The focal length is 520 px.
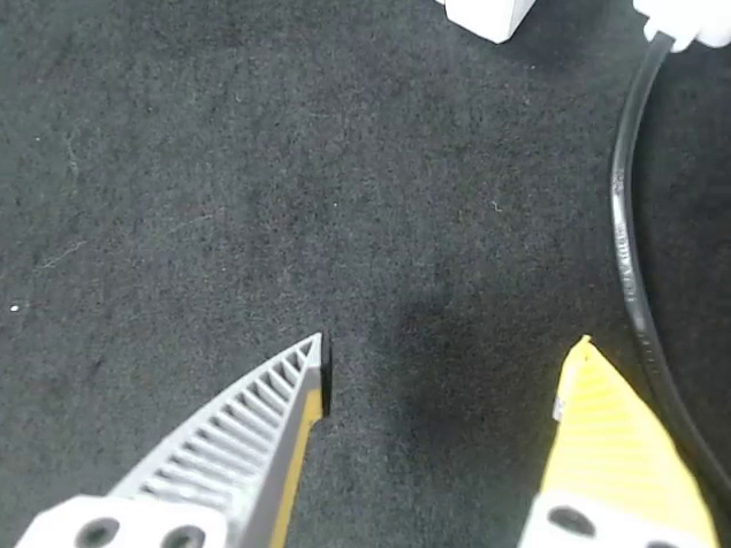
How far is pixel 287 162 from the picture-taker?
16.1cm

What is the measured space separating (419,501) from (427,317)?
49mm

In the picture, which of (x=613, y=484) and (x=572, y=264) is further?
(x=572, y=264)

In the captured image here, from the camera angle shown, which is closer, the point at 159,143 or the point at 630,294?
the point at 630,294

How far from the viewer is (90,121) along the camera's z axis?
178mm

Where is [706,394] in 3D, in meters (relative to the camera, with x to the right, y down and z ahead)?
(0.084, 0.030, 0.131)

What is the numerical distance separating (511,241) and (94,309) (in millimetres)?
132

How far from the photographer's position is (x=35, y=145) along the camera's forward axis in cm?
18.2

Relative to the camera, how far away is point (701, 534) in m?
0.07

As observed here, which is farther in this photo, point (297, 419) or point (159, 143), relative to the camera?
point (159, 143)

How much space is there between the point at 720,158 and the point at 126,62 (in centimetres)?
18.4

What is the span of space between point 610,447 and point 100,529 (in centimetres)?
8.2

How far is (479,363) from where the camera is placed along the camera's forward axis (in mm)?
143

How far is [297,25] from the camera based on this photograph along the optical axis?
167 millimetres

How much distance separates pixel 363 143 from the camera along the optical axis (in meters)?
0.16

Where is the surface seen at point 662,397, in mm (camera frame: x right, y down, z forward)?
(74, 31, 133)

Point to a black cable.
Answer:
(625, 251)

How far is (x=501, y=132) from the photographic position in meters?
0.15
